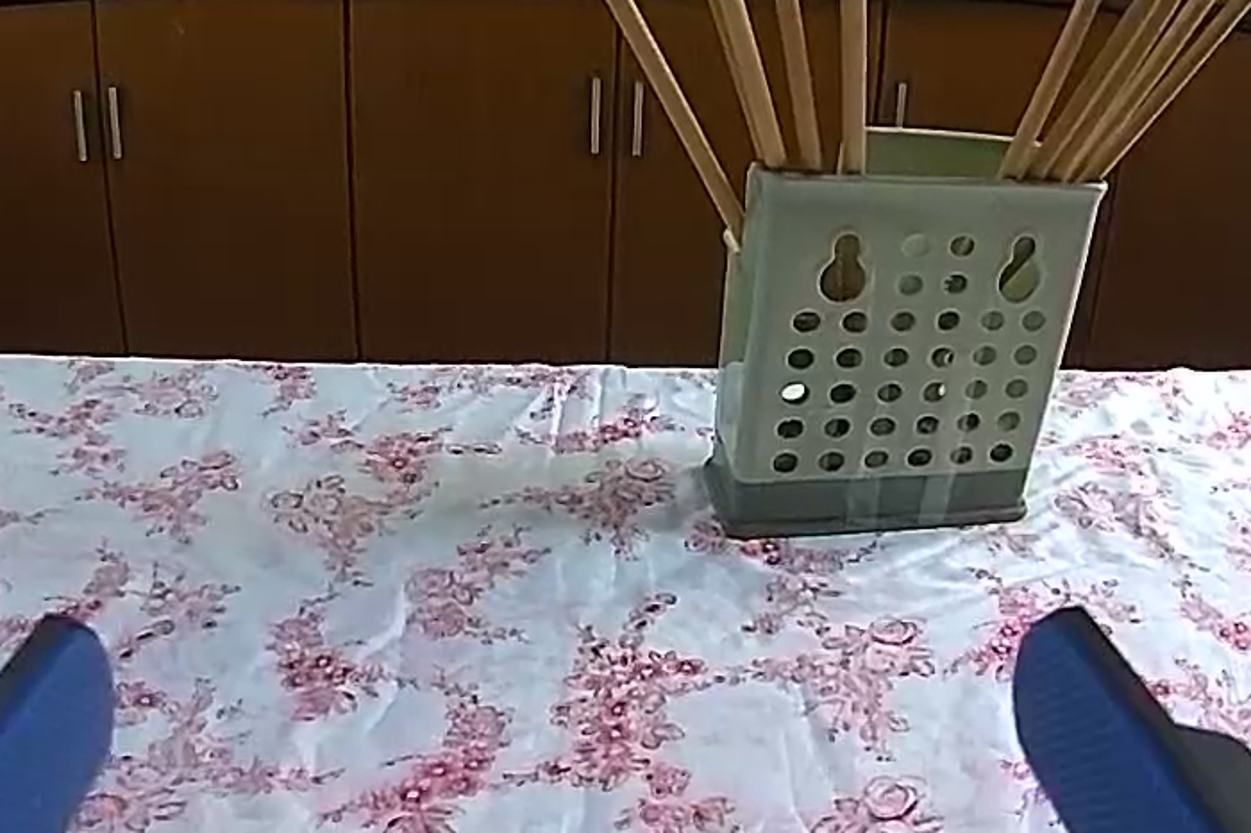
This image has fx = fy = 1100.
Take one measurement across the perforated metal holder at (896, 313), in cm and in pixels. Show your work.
Real size: about 14.9 cm
Edges: (882, 527), (925, 131)
Size in pixels = sqrt((925 - 882)^2 + (527 - 131)^2) = 398 px
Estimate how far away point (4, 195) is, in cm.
147.4
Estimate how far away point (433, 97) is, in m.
1.442
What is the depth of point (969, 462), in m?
0.389
